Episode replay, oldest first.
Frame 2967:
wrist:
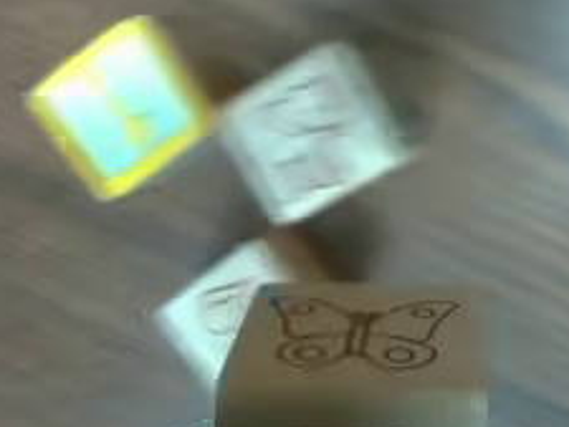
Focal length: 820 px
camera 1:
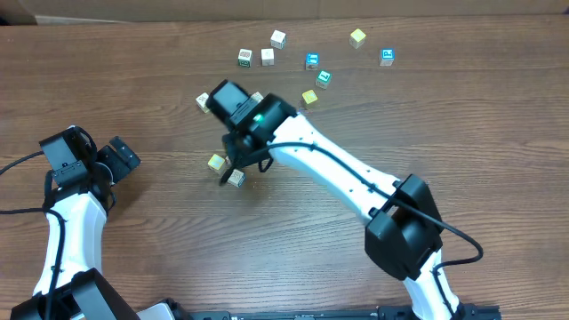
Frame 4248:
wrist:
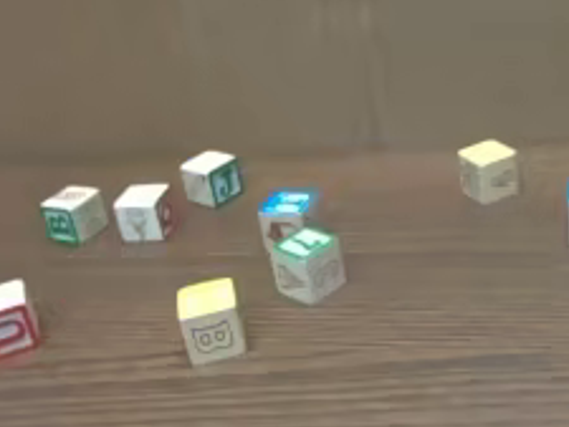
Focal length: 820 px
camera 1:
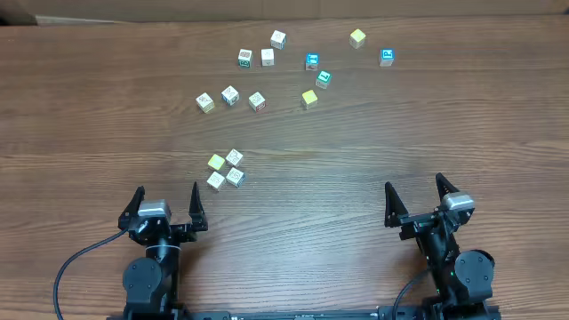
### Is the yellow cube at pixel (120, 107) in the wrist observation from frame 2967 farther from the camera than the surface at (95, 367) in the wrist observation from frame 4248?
nope

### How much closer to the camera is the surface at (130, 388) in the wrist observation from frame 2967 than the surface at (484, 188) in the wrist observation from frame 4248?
0.304 meters

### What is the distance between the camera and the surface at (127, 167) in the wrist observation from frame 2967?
0.183 meters

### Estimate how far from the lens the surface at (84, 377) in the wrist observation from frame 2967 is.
0.229 meters

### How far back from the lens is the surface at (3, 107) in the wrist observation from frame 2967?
0.220 meters

